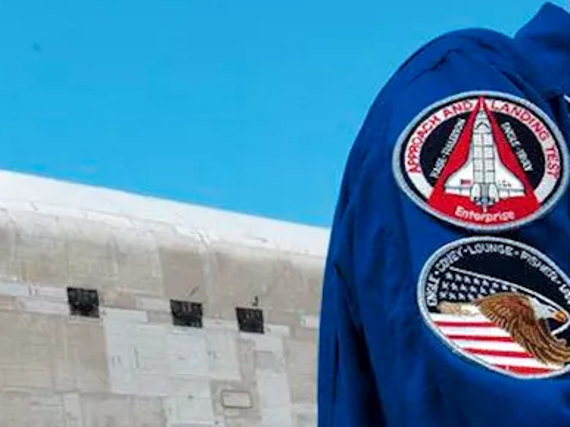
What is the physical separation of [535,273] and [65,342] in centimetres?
615

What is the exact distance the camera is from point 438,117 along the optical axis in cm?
137

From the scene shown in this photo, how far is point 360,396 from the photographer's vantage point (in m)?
1.44

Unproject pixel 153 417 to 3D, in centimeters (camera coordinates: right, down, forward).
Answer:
(-64, 100, 763)

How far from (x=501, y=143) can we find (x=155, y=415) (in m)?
6.42

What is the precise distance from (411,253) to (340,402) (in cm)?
22

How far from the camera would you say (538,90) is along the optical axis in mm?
1514

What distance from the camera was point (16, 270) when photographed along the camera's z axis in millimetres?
7229

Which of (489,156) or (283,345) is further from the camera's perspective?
(283,345)

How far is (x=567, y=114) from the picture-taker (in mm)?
1517

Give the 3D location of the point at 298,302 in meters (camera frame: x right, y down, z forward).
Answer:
(0.07, 0.49, 8.69)

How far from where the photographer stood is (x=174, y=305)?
7935 millimetres

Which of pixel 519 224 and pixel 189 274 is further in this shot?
pixel 189 274

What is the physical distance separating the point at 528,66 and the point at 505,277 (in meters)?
0.32

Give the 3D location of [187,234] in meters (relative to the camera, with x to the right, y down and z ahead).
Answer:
(-0.51, 0.11, 8.22)

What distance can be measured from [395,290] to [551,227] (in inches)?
5.8

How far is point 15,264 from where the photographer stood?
723cm

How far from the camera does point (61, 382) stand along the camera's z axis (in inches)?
285

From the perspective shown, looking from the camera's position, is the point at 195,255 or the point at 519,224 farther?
the point at 195,255

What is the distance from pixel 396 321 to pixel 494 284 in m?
0.08

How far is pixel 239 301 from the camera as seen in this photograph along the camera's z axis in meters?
8.30
